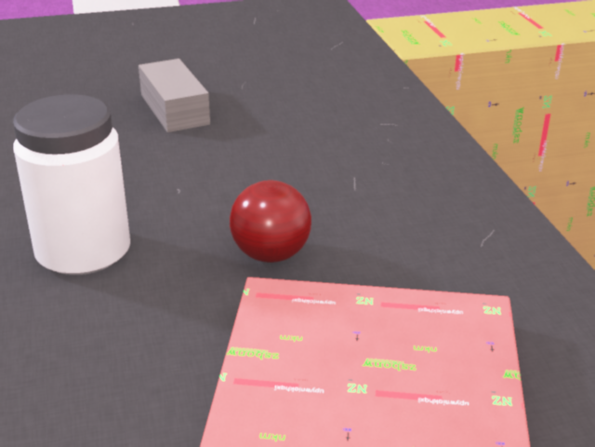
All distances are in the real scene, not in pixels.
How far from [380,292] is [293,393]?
0.343ft

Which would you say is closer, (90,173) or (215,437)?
(215,437)

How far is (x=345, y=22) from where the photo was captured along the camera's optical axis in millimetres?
1016

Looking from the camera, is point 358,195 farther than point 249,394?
Yes

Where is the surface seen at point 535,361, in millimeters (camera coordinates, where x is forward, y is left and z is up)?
(527, -144, -83)

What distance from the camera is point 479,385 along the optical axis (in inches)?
18.82

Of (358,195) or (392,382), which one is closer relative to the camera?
(392,382)

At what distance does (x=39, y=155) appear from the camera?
0.549 meters

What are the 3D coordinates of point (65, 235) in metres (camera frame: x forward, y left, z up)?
(0.575, 0.153, -0.008)

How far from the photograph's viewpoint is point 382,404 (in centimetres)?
46.5

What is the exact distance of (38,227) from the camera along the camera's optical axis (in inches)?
22.79

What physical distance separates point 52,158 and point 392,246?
0.244 meters

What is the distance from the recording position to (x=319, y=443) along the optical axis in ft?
1.450

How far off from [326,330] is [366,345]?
0.026 m

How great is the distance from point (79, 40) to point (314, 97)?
0.296 m

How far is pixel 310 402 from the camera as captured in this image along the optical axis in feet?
1.529

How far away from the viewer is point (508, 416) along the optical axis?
18.03 inches
